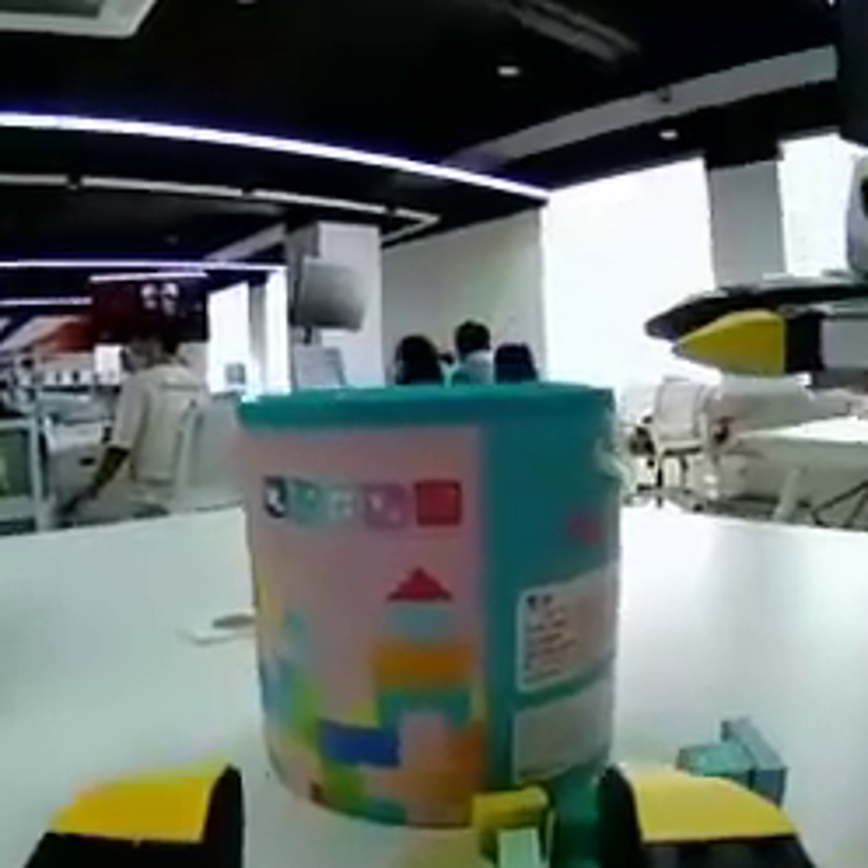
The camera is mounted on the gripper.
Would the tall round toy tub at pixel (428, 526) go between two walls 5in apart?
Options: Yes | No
No
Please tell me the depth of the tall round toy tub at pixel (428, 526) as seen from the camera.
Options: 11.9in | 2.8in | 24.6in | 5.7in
11.9in
